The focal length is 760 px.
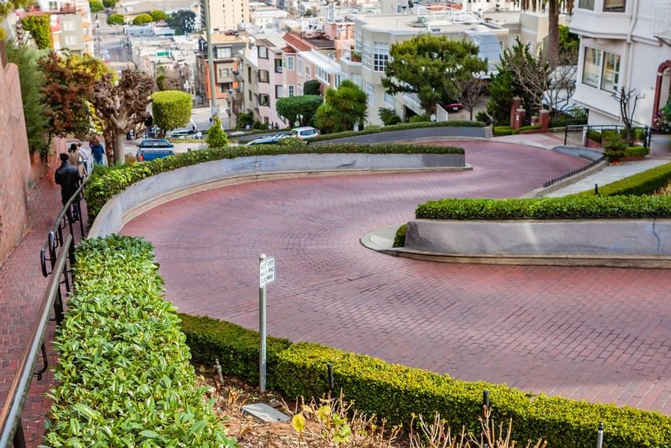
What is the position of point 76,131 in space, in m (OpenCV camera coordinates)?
(-9.87, -3.56, 29.47)

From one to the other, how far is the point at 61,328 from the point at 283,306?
5.34 meters

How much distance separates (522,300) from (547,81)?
24.5 metres

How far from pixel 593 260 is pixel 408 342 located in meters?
4.62

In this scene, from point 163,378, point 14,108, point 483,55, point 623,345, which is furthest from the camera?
point 483,55

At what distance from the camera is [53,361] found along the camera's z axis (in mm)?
8419

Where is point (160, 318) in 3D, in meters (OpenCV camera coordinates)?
(-1.63, 0.88, 7.22)

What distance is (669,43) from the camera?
2644 centimetres

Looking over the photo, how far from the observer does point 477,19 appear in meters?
67.6

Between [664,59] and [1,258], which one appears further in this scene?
[664,59]

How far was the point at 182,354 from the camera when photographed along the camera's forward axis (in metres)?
6.60

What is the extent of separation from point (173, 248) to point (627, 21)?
21.3 meters

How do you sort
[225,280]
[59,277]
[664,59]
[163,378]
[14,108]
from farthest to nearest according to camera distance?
[664,59]
[14,108]
[225,280]
[59,277]
[163,378]

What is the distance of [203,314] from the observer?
38.5ft

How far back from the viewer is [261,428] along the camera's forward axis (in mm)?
7591

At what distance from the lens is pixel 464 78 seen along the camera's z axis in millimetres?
42906

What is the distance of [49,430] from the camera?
16.7ft

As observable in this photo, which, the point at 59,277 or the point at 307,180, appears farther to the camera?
the point at 307,180

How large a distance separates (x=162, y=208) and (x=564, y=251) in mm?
10018

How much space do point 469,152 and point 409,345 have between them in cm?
2081

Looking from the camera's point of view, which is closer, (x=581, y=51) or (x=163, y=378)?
(x=163, y=378)

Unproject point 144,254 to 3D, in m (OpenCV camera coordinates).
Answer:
(-2.34, 0.38, 9.47)

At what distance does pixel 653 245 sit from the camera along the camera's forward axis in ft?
41.5
